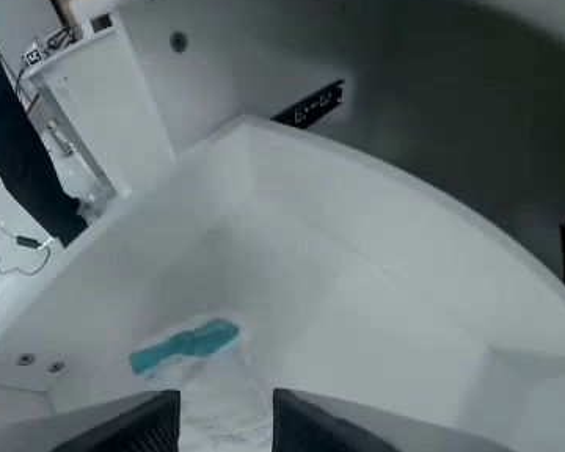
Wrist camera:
[request] Next: pixel x=292, y=225 or pixel x=187, y=207, which is closer to the camera?
[reply] pixel x=187, y=207
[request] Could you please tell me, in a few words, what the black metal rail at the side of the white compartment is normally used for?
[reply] Letting a drawer slide
[request] What's the range from the camera to the drawer floor at x=390, y=324 (meters)? Just the number.
[reply] 0.168
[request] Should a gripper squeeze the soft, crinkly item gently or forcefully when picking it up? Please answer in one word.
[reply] Gently
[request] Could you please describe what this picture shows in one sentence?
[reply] A gripper with two dark fingers is reaching into an open white drawer that holds a clear plastic bag with a teal strip, while a person's dark-clothed leg and some cables are visible in the background.
[request] Along the viewing direction, how far away is pixel x=127, y=278 (meters)? Just the number.
[reply] 0.160
